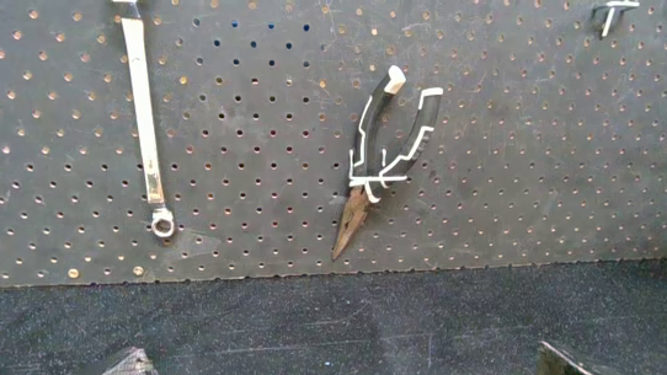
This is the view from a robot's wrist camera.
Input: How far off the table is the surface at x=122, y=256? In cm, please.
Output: 2.5
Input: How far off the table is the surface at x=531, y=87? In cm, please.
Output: 16.7
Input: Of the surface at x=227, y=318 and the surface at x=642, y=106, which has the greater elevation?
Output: surface at x=642, y=106
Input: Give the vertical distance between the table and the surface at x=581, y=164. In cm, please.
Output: 10.2
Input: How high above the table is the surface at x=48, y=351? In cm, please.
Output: 0.0
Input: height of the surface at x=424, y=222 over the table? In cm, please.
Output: 4.9
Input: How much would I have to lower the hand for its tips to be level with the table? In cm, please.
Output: 15.3
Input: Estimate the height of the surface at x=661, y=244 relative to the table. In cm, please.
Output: 1.7
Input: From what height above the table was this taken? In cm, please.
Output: 23.3
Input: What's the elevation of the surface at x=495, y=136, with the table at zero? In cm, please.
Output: 12.7
